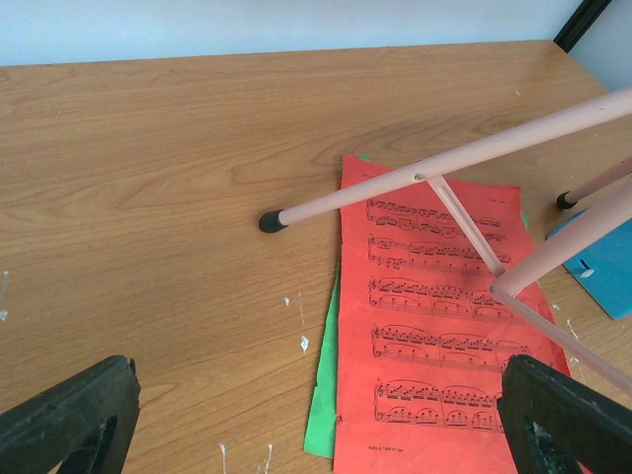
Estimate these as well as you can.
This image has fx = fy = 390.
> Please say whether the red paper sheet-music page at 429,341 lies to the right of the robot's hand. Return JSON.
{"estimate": true}
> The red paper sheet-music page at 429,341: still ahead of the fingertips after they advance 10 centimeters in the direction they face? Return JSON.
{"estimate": true}
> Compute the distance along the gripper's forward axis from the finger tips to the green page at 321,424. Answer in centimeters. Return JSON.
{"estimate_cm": 12}
